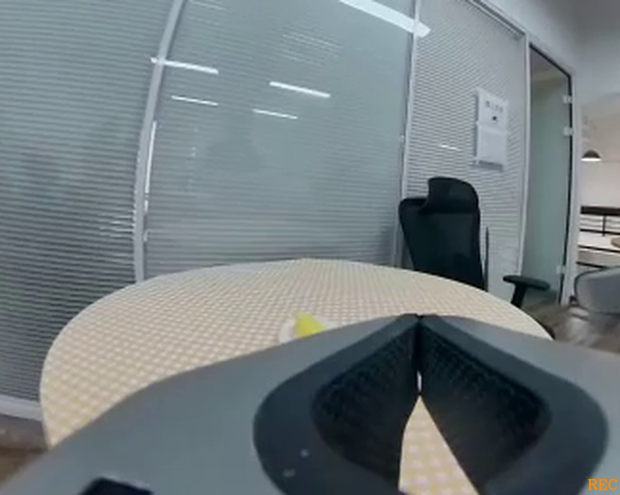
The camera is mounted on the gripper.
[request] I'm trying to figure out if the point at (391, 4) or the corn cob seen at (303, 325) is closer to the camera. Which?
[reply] corn cob seen at (303, 325)
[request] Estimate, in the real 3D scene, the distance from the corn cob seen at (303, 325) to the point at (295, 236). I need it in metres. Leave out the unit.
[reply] 0.68
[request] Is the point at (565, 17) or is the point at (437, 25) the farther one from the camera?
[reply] point at (565, 17)
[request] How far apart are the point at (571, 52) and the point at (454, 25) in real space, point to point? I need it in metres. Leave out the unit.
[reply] 1.71
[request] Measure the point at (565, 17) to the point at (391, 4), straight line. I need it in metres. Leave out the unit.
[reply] 2.22
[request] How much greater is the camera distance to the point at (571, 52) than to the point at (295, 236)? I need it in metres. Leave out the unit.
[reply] 0.33
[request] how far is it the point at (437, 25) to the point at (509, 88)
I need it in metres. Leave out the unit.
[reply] 0.72
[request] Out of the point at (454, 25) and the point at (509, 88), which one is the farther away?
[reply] point at (509, 88)
